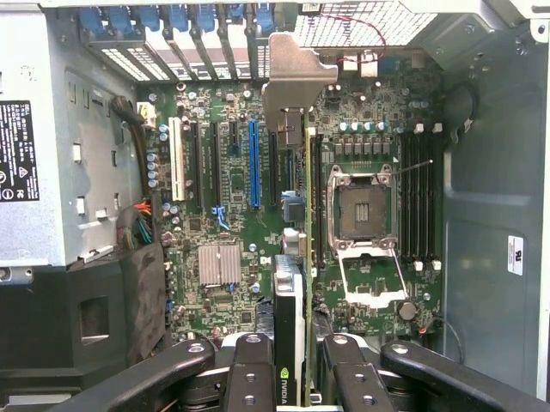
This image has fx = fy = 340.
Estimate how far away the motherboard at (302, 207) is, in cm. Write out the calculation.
Physical size ≈ 30.5 cm
Endpoints: (162, 223), (438, 192)
Size in the image = √((438 − 162)² + (223 − 192)²) = 278 px
Distance from the camera = focal length × physical size ÷ size in the image = 340 × 30.5 ÷ 278 = 37.3 cm
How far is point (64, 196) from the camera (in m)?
0.23
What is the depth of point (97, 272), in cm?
23.9
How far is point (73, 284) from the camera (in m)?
0.23
